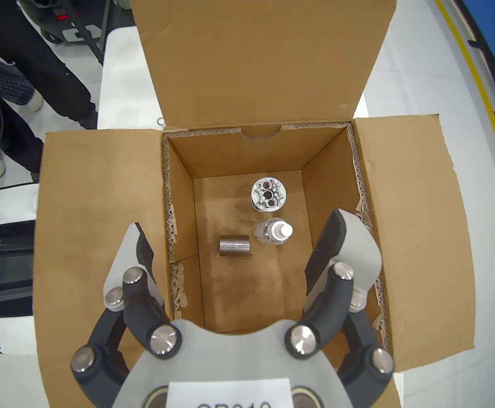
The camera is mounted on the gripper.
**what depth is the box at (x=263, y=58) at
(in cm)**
Roughly 16.0cm

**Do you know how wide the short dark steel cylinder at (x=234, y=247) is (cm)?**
Roughly 3.4cm

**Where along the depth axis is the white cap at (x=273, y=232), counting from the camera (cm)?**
Roughly 23.5cm

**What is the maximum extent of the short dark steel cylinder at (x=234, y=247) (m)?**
Roughly 0.052m

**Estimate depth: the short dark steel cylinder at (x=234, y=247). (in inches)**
Roughly 12.3in

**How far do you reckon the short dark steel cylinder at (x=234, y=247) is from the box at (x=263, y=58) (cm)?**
Roughly 25.7cm

